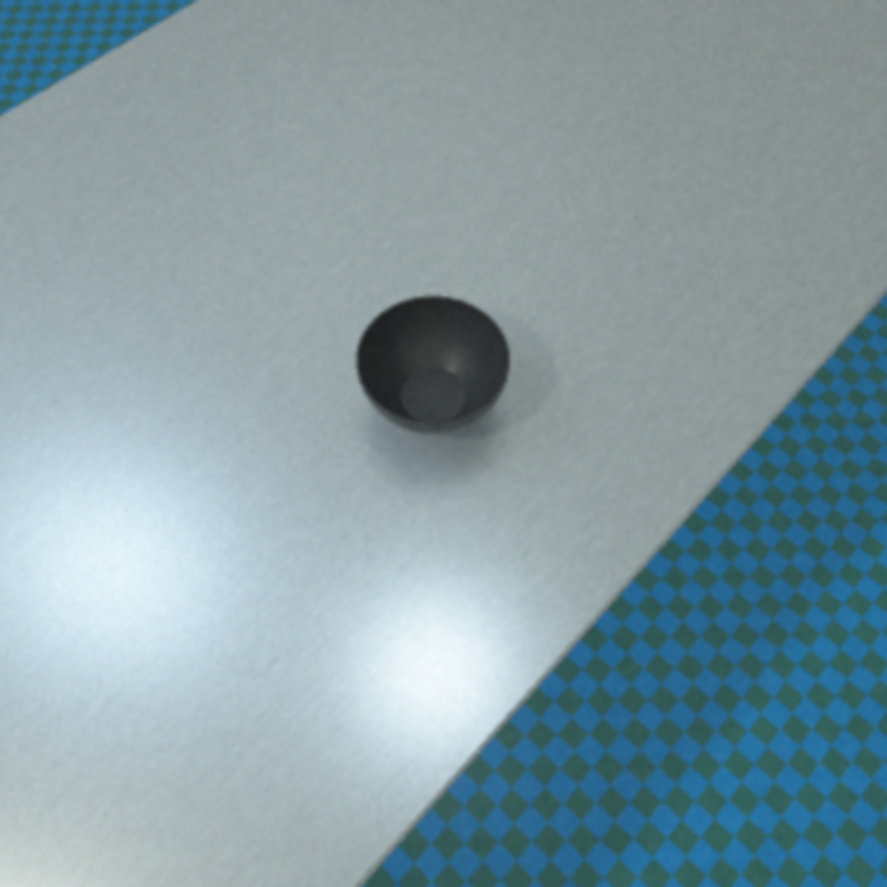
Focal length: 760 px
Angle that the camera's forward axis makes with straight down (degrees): 28 deg
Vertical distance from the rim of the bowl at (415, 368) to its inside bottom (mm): 42 mm
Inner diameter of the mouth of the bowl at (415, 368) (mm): 91 mm
